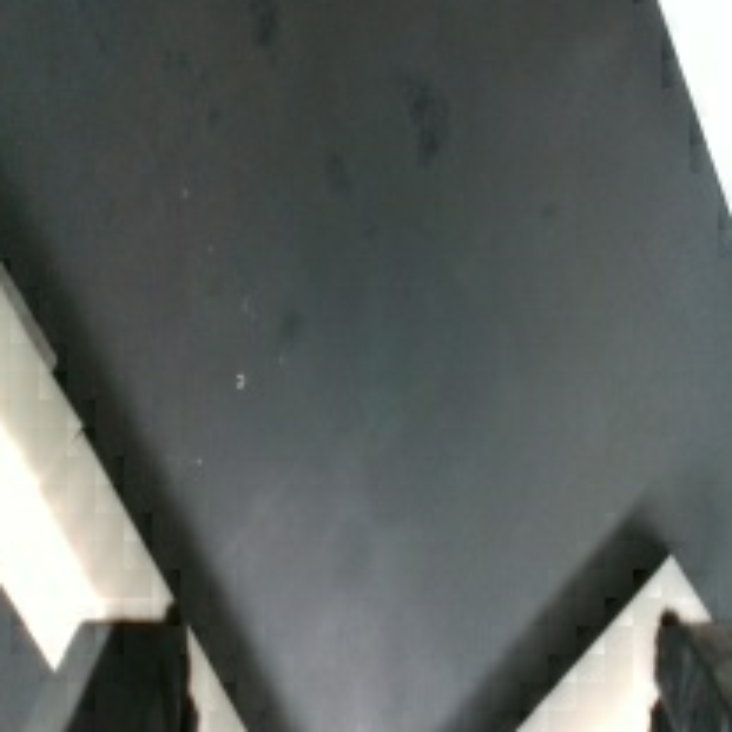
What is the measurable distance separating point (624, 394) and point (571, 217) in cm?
4.2

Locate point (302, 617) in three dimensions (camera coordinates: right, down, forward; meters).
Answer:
(-0.024, 0.053, 0.209)

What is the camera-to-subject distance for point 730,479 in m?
0.201

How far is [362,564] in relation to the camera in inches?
8.11

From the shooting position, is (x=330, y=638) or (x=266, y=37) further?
(x=330, y=638)

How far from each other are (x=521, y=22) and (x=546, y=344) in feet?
0.200

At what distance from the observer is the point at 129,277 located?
0.189 meters

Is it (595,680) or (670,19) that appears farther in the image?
(595,680)

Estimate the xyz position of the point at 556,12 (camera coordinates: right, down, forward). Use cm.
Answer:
(6.0, -6.3, 17.5)

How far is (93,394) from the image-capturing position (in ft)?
0.640

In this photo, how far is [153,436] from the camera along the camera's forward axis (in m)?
0.198

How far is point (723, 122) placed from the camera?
178 mm

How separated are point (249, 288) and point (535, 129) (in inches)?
3.91

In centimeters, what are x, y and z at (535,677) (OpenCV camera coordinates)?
(6.5, 6.8, 21.4)

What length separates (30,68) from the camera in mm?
178

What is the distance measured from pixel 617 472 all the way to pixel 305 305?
11.7cm

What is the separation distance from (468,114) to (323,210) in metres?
0.051

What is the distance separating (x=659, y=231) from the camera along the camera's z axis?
0.613ft

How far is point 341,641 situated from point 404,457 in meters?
0.048

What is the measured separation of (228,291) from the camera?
19.0 cm

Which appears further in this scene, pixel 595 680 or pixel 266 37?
pixel 595 680
